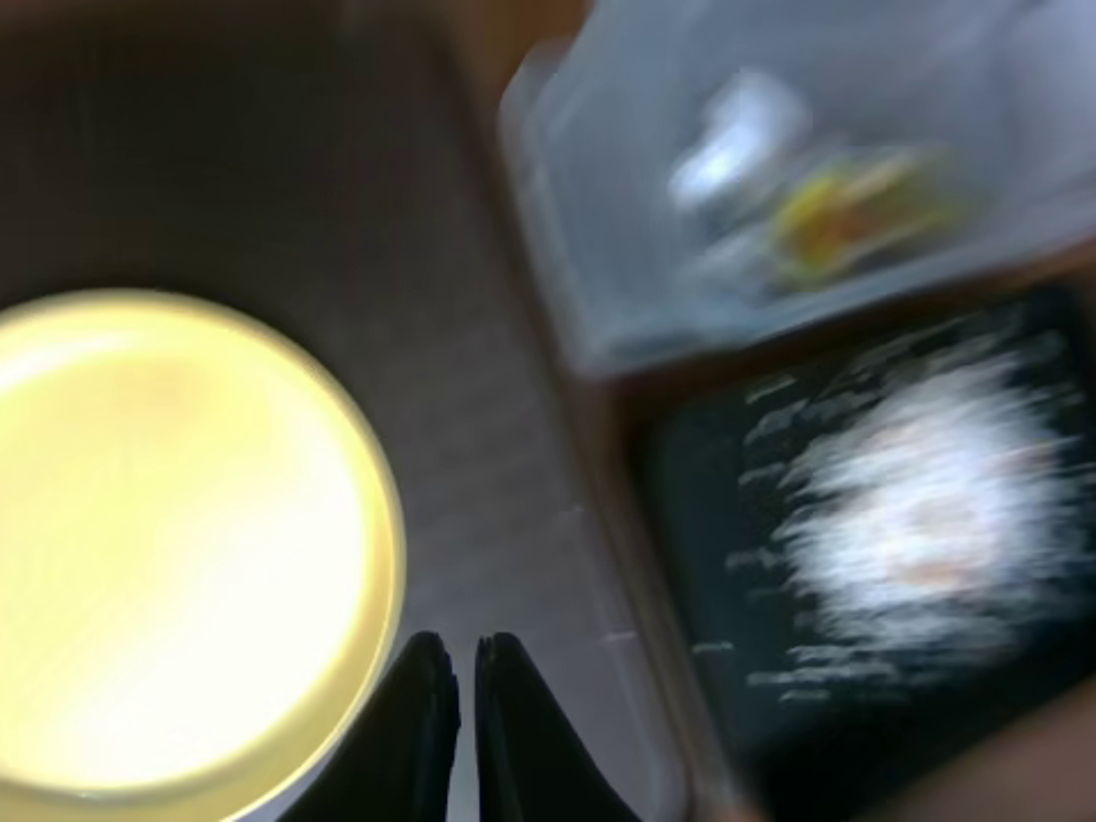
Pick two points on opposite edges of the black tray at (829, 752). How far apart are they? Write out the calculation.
Actual size: about 18.4 cm
Opposite edges: (840, 355), (978, 737)
Apparent size = sqrt((978 - 840)^2 + (737 - 355)^2) = 406 px
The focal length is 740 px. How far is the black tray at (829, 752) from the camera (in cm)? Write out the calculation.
Depth = focal length * actual size / apparent size = 740 * 18.4 / 406 = 33.5 cm
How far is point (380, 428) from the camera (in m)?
0.306
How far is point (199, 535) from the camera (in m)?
0.282
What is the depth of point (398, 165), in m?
0.317
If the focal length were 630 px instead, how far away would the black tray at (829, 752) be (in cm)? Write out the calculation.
Depth = focal length * actual size / apparent size = 630 * 18.4 / 406 = 28.6 cm
